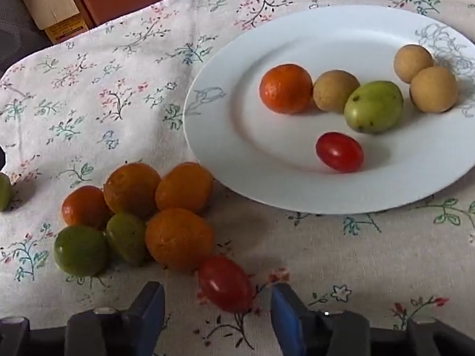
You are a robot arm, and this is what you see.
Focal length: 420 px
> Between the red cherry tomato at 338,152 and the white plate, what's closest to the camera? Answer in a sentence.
Looking at the red cherry tomato at 338,152 and the white plate, the camera sits closer to the red cherry tomato.
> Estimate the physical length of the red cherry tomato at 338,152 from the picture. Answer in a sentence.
End to end, the red cherry tomato at 338,152 spans about 2.6 centimetres.
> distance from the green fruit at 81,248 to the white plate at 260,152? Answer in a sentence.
The distance of the green fruit at 81,248 from the white plate at 260,152 is about 11.5 centimetres.
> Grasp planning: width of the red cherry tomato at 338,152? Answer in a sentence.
For the red cherry tomato at 338,152, the width is 1.9 centimetres.
